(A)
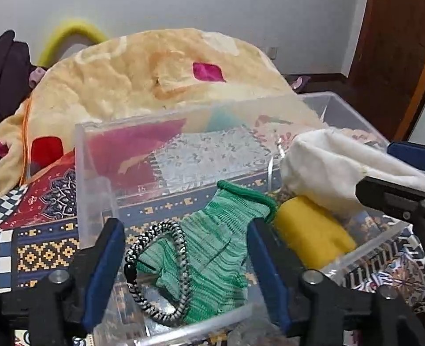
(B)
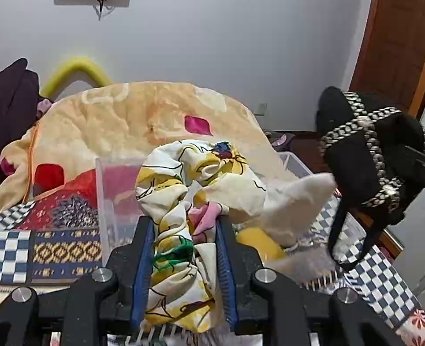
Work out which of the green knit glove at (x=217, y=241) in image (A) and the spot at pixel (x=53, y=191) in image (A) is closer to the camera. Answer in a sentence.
Pretty sure it's the green knit glove at (x=217, y=241) in image (A).
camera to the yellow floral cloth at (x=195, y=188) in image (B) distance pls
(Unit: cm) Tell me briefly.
Depth: 12.7 centimetres.
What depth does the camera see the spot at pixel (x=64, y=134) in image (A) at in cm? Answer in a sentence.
That's 48.4 centimetres.
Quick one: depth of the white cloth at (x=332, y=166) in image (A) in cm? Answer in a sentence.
I'd say 18.4 centimetres.
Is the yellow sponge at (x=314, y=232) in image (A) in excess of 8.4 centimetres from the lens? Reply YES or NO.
YES.
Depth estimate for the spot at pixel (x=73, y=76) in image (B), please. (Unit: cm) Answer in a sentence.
The depth is 128.4 centimetres.
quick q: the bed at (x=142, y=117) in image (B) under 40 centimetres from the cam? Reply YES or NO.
NO.
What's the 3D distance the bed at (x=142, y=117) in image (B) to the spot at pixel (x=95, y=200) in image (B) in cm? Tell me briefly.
Somewhere around 39.8 centimetres.
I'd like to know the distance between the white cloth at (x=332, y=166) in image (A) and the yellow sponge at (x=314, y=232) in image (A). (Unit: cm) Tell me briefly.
Around 5.0 centimetres.
